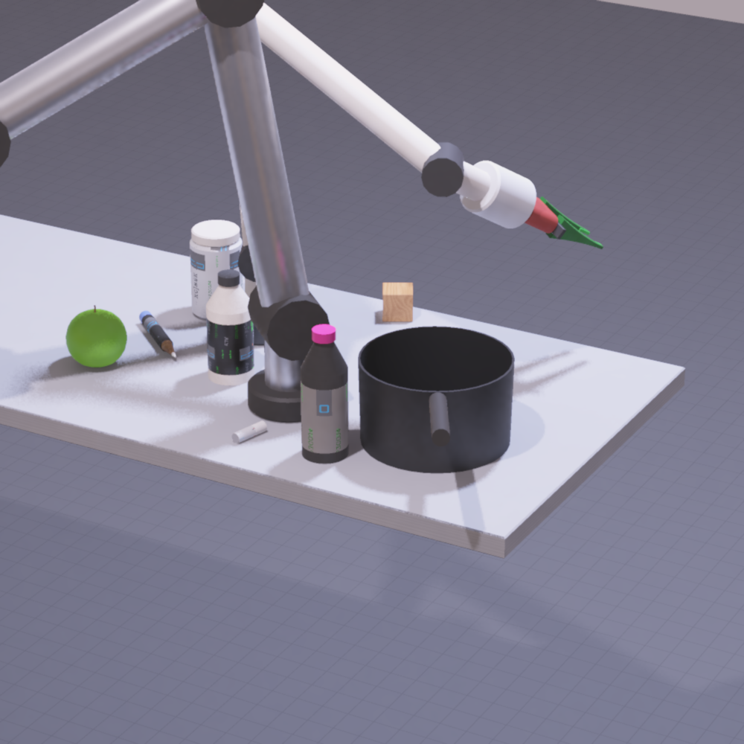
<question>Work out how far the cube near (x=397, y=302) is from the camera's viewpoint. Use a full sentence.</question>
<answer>The distance between the lens and the cube near (x=397, y=302) is 12.1 ft.</answer>
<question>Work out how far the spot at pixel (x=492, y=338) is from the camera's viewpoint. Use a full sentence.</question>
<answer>The distance between the lens and the spot at pixel (x=492, y=338) is 11.0 ft.</answer>
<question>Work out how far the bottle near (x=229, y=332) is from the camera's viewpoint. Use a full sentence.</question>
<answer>The distance between the lens and the bottle near (x=229, y=332) is 11.4 ft.</answer>
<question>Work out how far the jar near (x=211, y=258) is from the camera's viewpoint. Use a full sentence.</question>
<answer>The distance between the lens and the jar near (x=211, y=258) is 12.0 ft.</answer>
